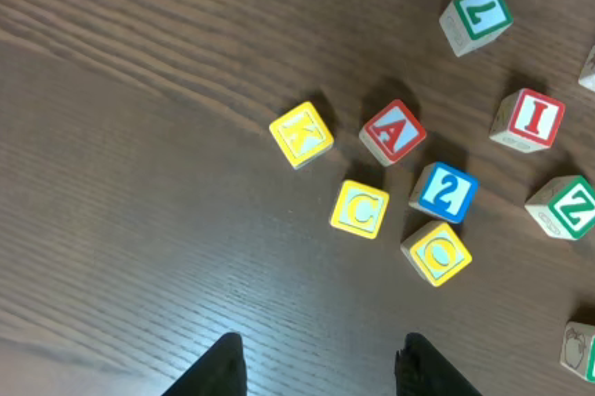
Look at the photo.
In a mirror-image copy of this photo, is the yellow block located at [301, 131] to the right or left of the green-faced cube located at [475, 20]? right
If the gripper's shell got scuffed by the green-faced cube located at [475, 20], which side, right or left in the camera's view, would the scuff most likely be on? right
